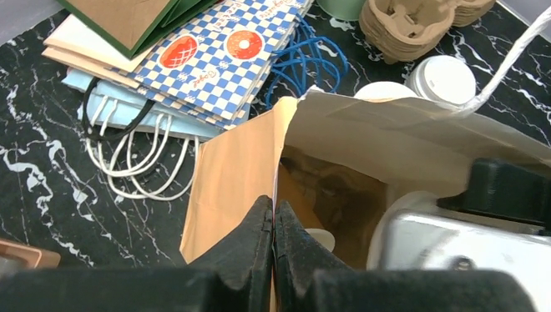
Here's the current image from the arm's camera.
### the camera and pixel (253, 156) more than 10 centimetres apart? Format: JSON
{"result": true}

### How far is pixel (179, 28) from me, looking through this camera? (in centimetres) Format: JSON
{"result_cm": 45.4}

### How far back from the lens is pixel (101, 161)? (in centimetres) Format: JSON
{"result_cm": 42.4}

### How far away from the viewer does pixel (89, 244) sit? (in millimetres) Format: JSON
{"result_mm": 423}

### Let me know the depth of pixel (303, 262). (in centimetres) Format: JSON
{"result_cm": 8.1}

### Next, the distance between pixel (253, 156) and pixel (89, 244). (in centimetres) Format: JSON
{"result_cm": 34.9}

